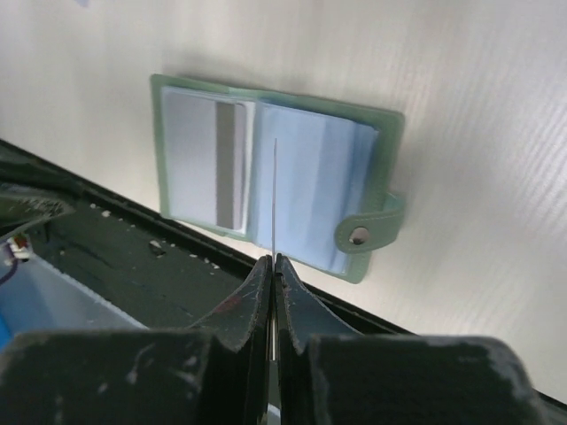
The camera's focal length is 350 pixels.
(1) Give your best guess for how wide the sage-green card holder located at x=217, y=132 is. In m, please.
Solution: 0.098 m
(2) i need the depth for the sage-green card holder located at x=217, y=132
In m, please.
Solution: 0.213 m
